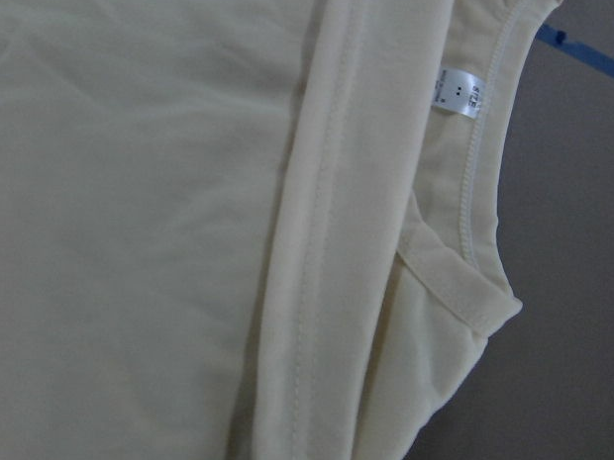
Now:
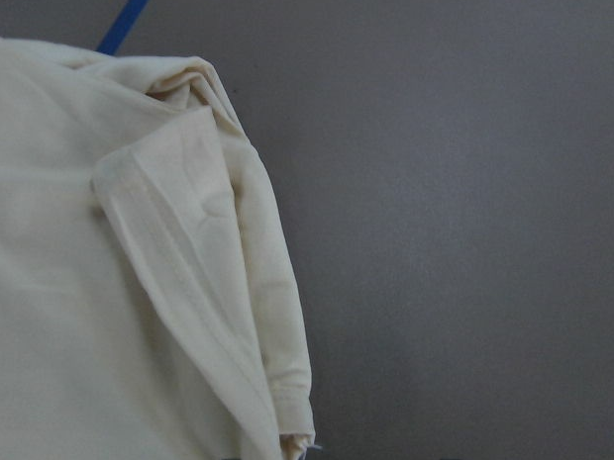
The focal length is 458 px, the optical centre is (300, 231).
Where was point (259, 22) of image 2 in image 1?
out of view
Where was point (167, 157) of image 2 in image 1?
out of view
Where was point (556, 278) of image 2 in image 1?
out of view
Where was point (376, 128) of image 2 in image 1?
out of view
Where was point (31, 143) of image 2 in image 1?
out of view
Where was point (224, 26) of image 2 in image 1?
out of view
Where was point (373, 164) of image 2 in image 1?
out of view
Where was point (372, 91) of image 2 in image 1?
out of view
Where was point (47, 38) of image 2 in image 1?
out of view
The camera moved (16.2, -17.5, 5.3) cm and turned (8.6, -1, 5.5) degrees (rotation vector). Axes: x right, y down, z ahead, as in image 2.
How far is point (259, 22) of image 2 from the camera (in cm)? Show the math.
In image 1: out of view, so can't triangulate
Depth ≈ 27.3 cm
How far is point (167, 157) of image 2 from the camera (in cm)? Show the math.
In image 1: out of view, so can't triangulate
Depth ≈ 20.6 cm
